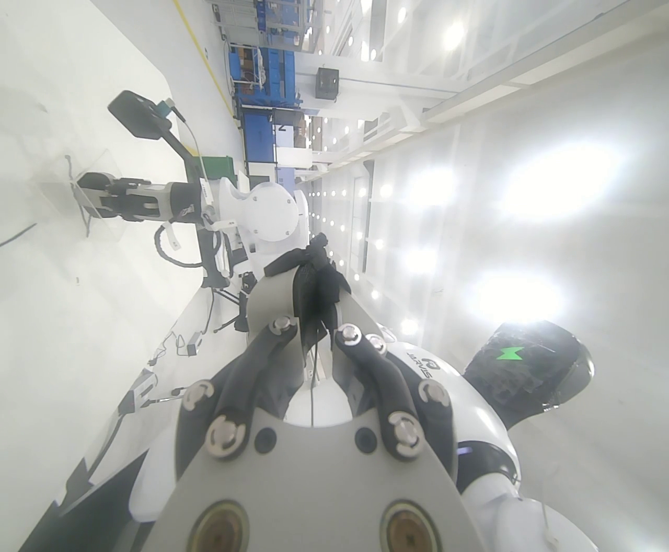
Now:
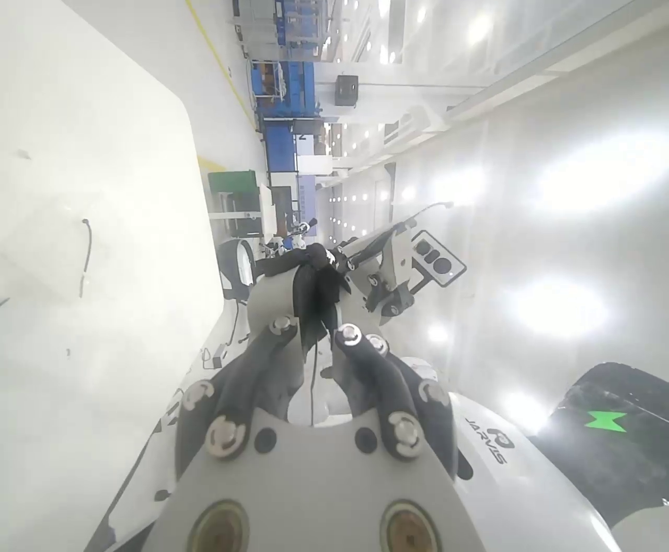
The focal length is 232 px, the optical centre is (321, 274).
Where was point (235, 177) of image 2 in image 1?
[212, 163]
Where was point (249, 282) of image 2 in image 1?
[225, 271]
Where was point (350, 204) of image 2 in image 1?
[330, 199]
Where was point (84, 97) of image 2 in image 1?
[85, 63]
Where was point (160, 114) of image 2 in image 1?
[148, 87]
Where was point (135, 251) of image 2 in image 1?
hidden
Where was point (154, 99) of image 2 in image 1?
[143, 72]
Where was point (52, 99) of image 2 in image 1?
[61, 62]
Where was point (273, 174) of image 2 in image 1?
[250, 164]
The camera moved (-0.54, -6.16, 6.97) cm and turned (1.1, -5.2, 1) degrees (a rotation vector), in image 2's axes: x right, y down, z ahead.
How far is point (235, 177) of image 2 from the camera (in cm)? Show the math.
In image 1: (212, 163)
Lens distortion: small
With the camera's turn undone = (212, 163) rotated by (-1.1, 5.2, -1) degrees = (236, 174)
Disparity in y = 174 − 177 = -3 px, too small to triangulate
Estimated depth ≈ 268.7 cm
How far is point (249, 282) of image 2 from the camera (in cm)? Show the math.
In image 1: (225, 271)
Lens distortion: small
With the camera's turn undone = (225, 271) rotated by (-1.1, 5.2, -1) degrees = (249, 277)
Disparity in y = 277 − 282 = -5 px, too small to triangulate
Estimated depth ≈ 279.6 cm
